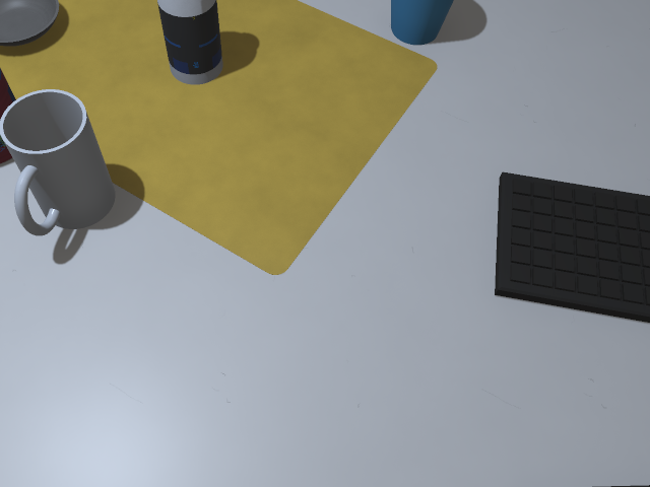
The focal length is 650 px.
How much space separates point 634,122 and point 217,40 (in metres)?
0.440

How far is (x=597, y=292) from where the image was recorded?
0.570 meters

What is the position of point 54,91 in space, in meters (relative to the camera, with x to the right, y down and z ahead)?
(-0.225, -0.126, 0.531)

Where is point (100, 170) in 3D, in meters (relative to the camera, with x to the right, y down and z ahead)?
(-0.197, -0.063, 0.561)

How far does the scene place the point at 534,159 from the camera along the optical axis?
66.5 cm

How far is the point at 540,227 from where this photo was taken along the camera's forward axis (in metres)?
0.602

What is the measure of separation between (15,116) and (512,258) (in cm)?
44.0

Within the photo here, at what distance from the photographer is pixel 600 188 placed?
633 mm

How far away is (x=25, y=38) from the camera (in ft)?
2.232

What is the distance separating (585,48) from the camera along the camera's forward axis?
2.474ft

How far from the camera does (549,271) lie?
0.578 meters

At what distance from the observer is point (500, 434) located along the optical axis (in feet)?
1.700

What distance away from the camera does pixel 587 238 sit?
601 millimetres

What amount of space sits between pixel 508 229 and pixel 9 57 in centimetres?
55.4

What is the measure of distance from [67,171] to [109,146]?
4.87 inches

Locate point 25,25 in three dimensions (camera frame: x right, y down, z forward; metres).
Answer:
(-0.337, -0.245, 0.719)

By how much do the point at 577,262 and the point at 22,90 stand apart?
57.5 cm
